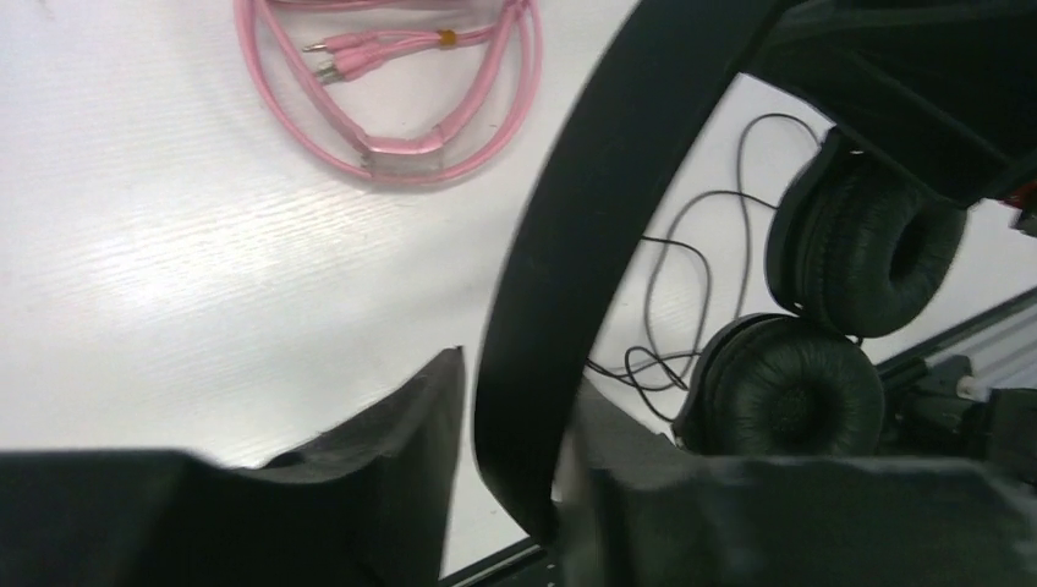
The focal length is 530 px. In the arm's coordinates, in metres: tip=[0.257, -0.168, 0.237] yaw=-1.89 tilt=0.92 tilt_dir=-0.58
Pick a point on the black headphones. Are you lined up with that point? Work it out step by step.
Black headphones: at (786, 396)
Where the gripper would land if it went straight down: (414, 318)
Offset right in the image ~ 0.110 m
Offset up in the image ~ -0.020 m
Image right, in the arm's axes = (cos(yaw), sin(yaw)) = (cos(-1.89), sin(-1.89)) = (-0.314, -0.949)
Image up, in the arm's axes = (-sin(yaw), cos(yaw)) = (0.949, -0.314)
Move = offset right * image right + offset up * image up = 0.110 * (-0.314, -0.949) + (-0.020) * (0.949, -0.314) = (-0.054, -0.098) m
Target = tip + move = (0.257, -0.168) + (-0.054, -0.098) = (0.203, -0.266) m
Distance to move = sqrt((-0.054)**2 + (-0.098)**2) = 0.112 m
Lined up (within 0.02 m)? 0.112 >= 0.02, so no
